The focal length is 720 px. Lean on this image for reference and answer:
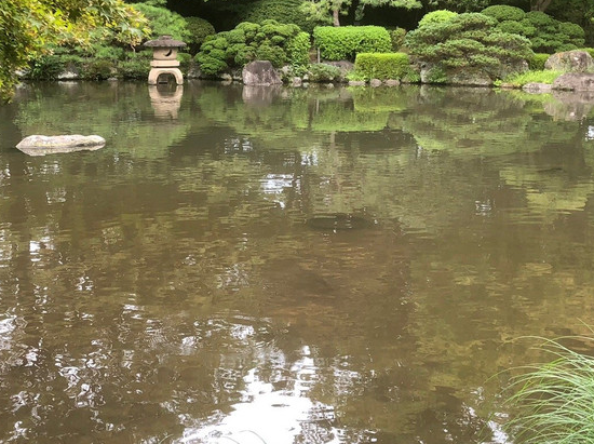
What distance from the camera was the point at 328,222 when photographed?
638 centimetres

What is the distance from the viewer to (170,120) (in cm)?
1262

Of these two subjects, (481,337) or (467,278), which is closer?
(481,337)

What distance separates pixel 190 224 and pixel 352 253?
4.96 ft

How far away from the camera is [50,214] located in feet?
20.7

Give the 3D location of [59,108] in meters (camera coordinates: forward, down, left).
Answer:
(13.90, -2.24, 4.70)

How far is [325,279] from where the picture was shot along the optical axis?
16.3 ft

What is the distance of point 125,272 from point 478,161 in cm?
561

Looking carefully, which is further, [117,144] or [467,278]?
[117,144]

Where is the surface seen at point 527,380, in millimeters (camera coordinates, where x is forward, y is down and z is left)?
(3505, 755, -1091)

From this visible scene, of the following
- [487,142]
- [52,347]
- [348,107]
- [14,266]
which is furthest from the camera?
[348,107]

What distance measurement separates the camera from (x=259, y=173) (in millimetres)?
8250

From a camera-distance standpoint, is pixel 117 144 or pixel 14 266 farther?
pixel 117 144

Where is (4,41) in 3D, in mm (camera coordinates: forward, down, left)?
(3096, -800, 1296)

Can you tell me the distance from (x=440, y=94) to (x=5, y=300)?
52.0ft

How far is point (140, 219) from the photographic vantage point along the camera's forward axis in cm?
627

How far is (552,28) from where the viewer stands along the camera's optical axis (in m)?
21.5

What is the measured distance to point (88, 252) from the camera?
211 inches

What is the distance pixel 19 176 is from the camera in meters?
7.73

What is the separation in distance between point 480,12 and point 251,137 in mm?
13535

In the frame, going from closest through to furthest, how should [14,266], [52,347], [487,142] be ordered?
[52,347] < [14,266] < [487,142]

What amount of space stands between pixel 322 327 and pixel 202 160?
5104mm

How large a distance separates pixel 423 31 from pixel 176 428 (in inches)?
768
